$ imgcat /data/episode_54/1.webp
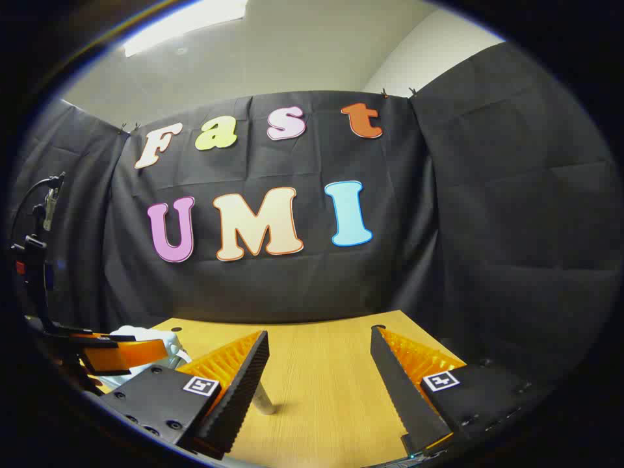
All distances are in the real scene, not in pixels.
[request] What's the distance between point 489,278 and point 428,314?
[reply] They're about 14.7 in apart.
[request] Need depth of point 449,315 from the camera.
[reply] 30.7 in, roughly.
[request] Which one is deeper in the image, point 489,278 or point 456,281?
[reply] Point 456,281 is the farther one.
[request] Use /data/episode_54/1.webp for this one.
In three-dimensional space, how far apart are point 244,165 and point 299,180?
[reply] About 11.4 in apart.
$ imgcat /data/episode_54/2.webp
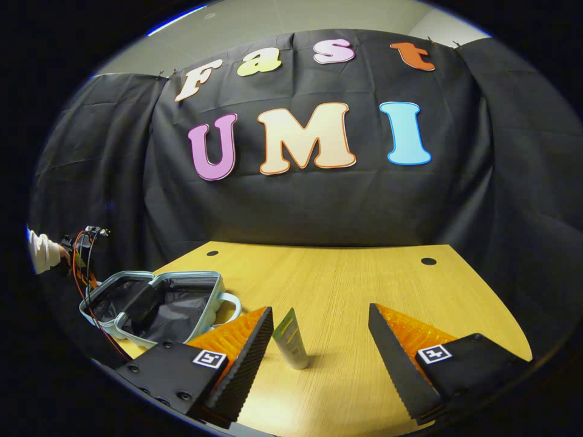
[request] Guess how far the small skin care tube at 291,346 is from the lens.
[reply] I'd say 8.0 in.
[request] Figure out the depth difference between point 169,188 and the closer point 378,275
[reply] 16.2 in farther.
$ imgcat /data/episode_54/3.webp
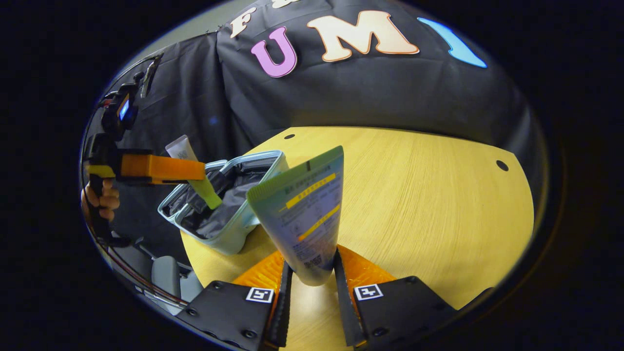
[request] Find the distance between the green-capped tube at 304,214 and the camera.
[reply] Its depth is about 2.8 in.
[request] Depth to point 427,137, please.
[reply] About 16.2 in from the camera.
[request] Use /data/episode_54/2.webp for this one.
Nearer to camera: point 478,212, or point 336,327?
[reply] Point 336,327 is closest.
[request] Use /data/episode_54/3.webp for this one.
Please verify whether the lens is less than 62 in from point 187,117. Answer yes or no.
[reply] yes
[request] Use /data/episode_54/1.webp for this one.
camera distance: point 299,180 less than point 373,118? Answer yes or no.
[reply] yes
